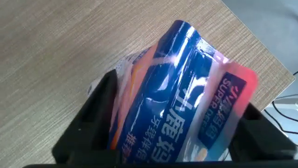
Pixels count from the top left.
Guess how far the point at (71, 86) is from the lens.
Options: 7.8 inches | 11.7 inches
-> 7.8 inches
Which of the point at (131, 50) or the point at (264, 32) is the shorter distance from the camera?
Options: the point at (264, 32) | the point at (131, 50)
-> the point at (131, 50)
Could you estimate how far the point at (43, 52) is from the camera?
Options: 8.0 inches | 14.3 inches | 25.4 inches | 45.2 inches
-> 8.0 inches
